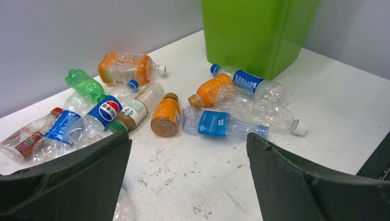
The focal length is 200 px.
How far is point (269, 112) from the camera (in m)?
0.472
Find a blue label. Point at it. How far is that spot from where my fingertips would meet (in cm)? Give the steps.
Where the fingertips would meet: at (187, 135), depth ≈ 14.9 cm
Blue label: at (211, 124), depth ≈ 44.6 cm
Forward = object depth - fingertip depth = 44.6 - 14.9 = 29.7 cm
Right of the fingertips ≈ 4.6 cm
Down from the fingertips ≈ 1.0 cm
Distance = √(forward² + right² + down²) = √(29.7² + 4.6² + 1.0²) = 30.1 cm
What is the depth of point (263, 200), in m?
0.111
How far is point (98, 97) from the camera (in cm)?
55.5
